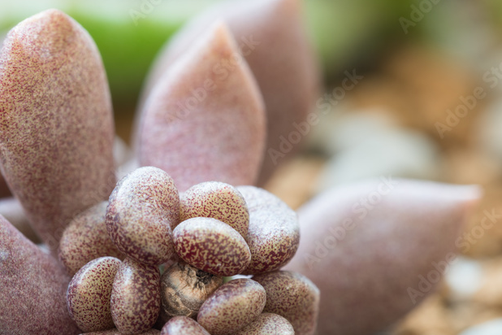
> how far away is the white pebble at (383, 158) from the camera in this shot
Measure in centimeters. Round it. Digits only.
13
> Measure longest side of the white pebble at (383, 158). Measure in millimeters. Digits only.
14
